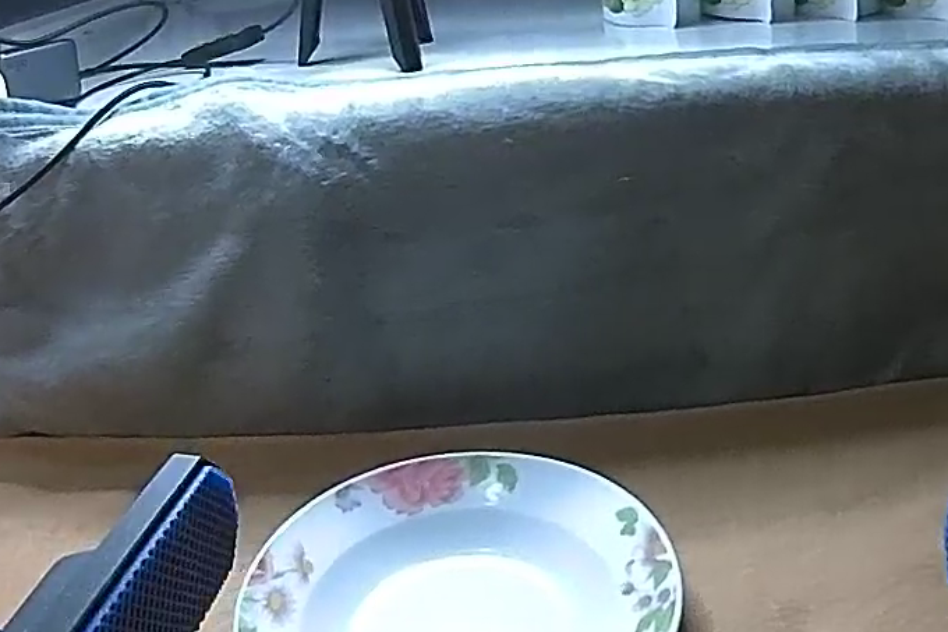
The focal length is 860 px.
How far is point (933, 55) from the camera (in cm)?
39.7
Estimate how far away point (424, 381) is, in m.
0.42
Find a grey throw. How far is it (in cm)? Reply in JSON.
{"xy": [257, 254], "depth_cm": 38.9}
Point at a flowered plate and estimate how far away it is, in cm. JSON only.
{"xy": [457, 613], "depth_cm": 33.8}
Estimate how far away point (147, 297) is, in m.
0.40
